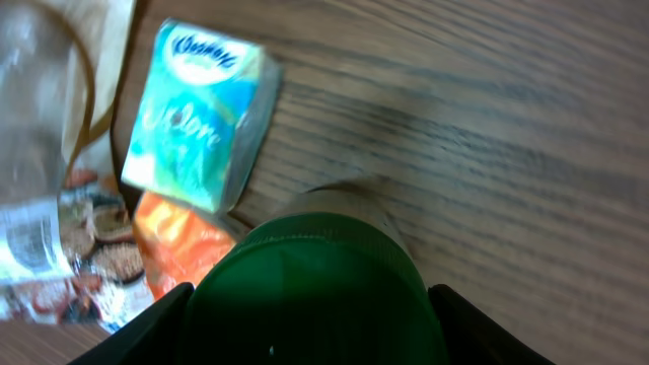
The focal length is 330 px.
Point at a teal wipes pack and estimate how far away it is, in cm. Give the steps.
Pixel: (213, 81)
Opposite edges: (177, 199), (225, 35)
Apparent span = sqrt((225 - 177)^2 + (199 - 35)^2) = 171 px
Physical span ≈ 7.2 cm
Distance = focal length * physical span / apparent span = 330 * 7.2 / 171 = 13.9 cm
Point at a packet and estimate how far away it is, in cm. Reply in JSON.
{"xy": [186, 242], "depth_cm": 14.6}
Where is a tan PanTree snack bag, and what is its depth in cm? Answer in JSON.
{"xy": [73, 280], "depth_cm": 14.1}
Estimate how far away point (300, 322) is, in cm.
7.2
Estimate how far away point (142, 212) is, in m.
0.150
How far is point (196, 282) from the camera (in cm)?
14.4
